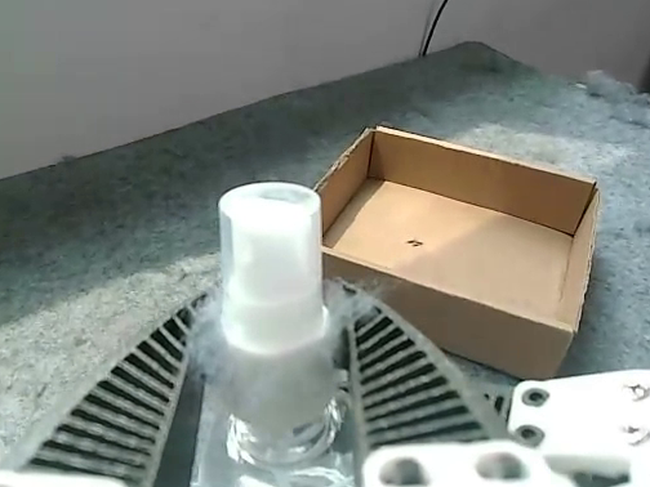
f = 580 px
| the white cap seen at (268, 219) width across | 0.017 meters |
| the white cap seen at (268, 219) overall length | 0.030 meters |
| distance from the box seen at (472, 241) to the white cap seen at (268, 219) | 0.327 meters |
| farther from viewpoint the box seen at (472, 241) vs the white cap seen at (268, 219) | The box |
